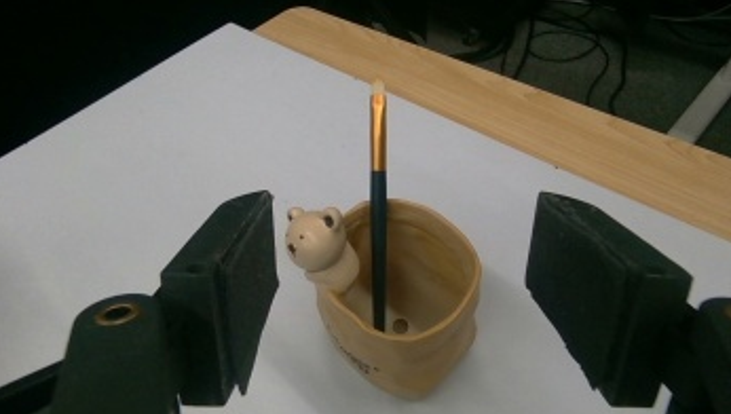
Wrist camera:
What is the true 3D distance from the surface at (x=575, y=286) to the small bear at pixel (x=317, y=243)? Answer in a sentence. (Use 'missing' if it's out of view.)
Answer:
The surface at (x=575, y=286) and the small bear at pixel (x=317, y=243) are 12.0cm apart.
